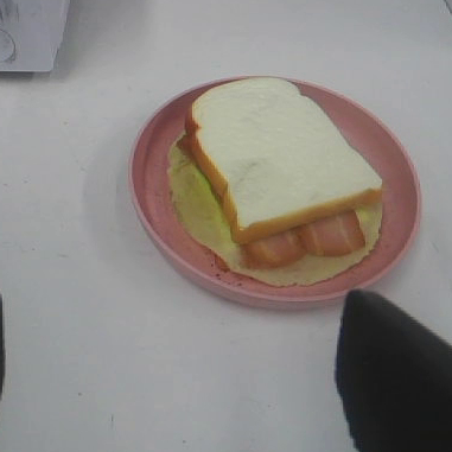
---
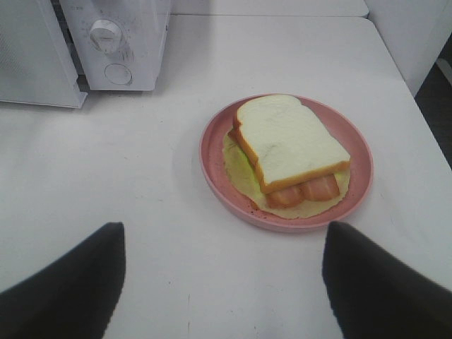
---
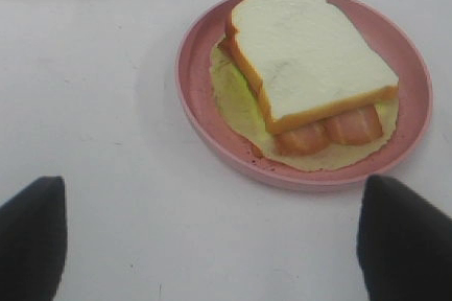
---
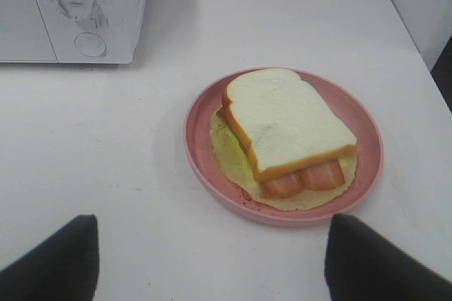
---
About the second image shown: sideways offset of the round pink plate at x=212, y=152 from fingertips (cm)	left 1.1
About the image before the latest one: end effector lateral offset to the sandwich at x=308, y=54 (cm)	right 8.1
